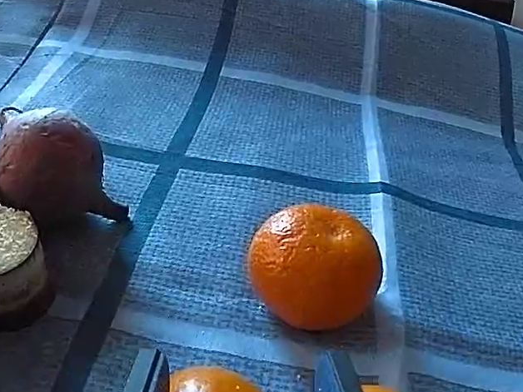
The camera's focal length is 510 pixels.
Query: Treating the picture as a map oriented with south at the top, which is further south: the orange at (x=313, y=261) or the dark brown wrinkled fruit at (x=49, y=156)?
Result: The dark brown wrinkled fruit
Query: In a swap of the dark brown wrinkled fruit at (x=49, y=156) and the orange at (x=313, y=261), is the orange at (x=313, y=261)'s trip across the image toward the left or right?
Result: Left
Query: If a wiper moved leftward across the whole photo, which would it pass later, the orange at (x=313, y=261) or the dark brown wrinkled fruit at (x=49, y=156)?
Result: The dark brown wrinkled fruit
